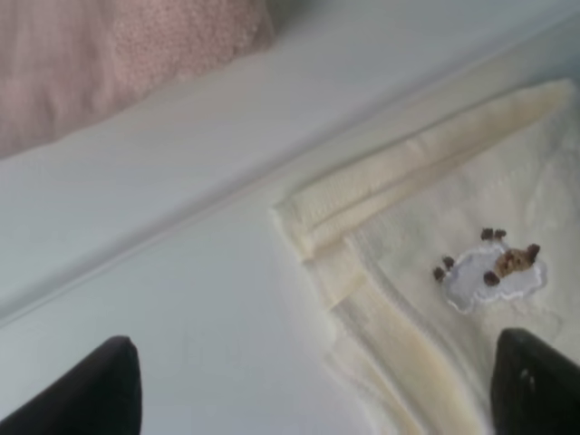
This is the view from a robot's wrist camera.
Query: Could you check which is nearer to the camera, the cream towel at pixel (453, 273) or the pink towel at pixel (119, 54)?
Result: The pink towel.
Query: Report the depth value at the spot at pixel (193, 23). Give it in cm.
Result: 18.2 centimeters.
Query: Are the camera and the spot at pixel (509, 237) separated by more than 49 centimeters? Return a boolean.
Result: False
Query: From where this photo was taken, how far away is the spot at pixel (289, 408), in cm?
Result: 25.6 centimeters.
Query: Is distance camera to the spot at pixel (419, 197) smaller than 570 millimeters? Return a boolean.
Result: True
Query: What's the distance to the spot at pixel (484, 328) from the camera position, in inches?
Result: 10.2 inches.
